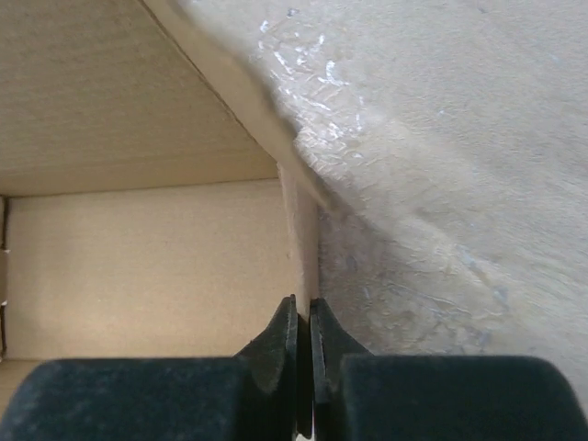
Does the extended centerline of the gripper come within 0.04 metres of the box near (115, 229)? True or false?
False.
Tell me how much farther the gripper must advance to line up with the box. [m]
About 0.067 metres.
